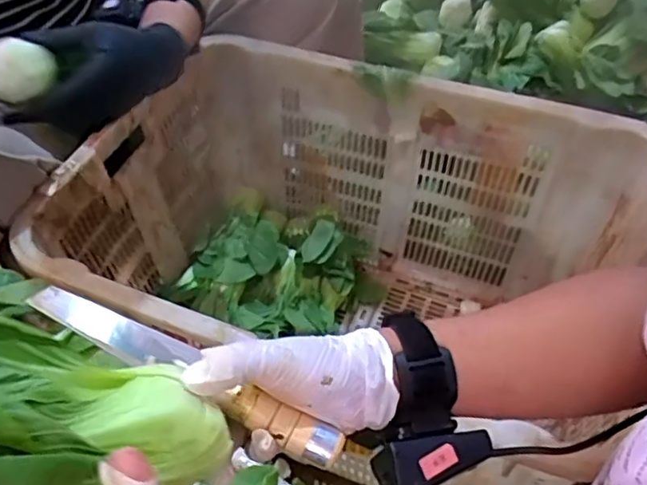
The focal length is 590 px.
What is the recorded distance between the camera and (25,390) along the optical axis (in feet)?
0.844

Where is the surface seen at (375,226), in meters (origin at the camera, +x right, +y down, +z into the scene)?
(0.089, -0.026, 1.035)

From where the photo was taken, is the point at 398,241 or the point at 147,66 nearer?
the point at 147,66

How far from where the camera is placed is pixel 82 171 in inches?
27.97

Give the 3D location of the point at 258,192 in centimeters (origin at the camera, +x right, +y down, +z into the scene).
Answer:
(-11.7, -8.8, 106.5)

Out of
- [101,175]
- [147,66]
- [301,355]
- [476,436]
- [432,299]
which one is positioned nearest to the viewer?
[301,355]

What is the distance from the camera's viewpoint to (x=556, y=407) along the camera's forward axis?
0.375 meters

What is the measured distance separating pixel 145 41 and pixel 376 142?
0.454 meters

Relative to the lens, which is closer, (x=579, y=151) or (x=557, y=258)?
(x=579, y=151)

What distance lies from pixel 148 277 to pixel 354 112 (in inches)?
15.51

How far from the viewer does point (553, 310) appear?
377 mm

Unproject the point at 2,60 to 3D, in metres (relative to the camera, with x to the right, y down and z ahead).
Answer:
(-0.241, -0.137, 0.447)

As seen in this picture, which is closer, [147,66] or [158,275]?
[147,66]

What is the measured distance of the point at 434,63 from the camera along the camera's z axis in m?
1.082

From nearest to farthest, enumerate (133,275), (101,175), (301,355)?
(301,355) < (101,175) < (133,275)

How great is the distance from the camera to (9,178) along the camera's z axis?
0.610 meters

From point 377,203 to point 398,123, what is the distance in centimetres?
17.7

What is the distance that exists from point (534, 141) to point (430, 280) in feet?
1.008

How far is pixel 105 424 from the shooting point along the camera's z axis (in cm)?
26.8

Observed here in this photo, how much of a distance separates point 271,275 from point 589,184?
0.492m

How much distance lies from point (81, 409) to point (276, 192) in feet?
2.662

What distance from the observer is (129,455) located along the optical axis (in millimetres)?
236

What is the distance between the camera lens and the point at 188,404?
11.56 inches
